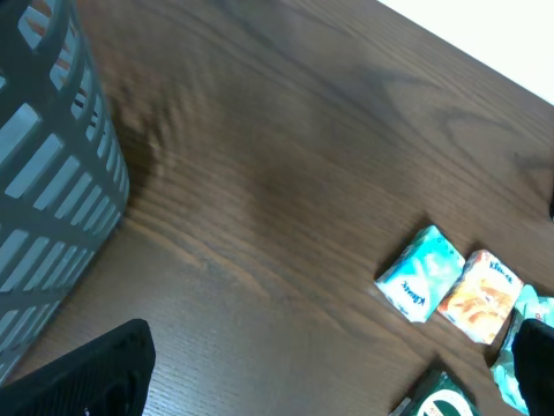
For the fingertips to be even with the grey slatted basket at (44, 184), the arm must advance 8.2 cm.
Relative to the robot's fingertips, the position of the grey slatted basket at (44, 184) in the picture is higher.
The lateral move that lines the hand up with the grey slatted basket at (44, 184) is 12.7 cm left.
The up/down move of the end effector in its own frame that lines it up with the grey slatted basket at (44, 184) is 0.9 cm up.
